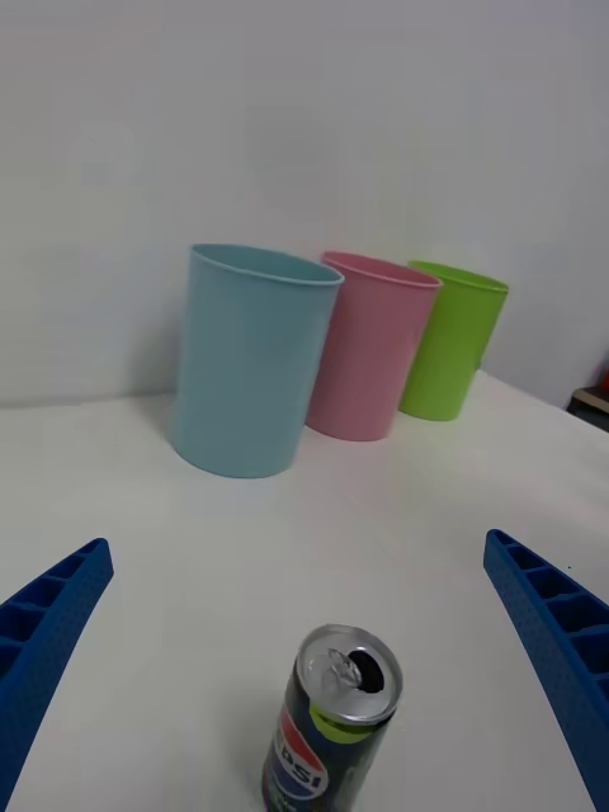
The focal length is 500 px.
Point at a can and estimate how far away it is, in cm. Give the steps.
Pixel: (333, 725)
Edge pixels: (281, 710), (380, 739)
Size in pixels = sqrt((380 - 281)**2 + (739 - 710)**2) = 103 px
True size ~ 4.9 cm
Depth = focal length * true size / size in pixels = 500 * 4.9 / 103 = 23.8 cm
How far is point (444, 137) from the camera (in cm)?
75.6
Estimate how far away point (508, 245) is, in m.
0.964
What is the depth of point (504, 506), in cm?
60.3
